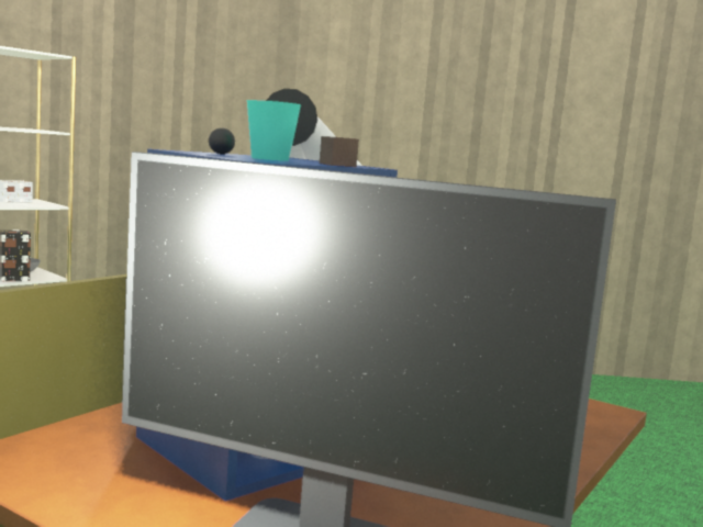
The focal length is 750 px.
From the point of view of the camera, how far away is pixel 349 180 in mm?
810

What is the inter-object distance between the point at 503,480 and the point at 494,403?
8.3 cm

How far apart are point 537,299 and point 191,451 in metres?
0.551

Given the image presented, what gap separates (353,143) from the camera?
41.61 inches

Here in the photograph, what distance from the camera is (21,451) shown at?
3.560ft

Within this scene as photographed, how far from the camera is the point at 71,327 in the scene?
4.940 ft

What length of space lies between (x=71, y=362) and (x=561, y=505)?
3.545 ft

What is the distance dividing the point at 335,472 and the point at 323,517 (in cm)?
6.5

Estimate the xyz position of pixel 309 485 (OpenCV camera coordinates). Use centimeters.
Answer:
(-5.0, 26.1, 88.4)

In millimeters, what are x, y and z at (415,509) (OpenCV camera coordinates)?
(86, 331, 1010)

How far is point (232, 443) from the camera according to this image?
90.2cm

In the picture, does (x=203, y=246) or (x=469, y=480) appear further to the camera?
(x=203, y=246)

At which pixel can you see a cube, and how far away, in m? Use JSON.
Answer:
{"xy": [338, 152], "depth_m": 1.049}

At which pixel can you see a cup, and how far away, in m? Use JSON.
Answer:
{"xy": [271, 129], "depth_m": 1.060}

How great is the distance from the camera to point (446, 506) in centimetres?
102.7

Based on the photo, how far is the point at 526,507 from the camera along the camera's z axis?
786mm

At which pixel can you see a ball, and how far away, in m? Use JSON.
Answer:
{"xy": [221, 141], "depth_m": 1.100}

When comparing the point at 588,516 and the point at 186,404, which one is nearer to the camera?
the point at 186,404

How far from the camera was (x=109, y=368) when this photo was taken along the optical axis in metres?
1.603

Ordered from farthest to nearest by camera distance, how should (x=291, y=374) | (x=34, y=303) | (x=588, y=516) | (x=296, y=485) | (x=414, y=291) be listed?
(x=588, y=516) → (x=34, y=303) → (x=296, y=485) → (x=291, y=374) → (x=414, y=291)
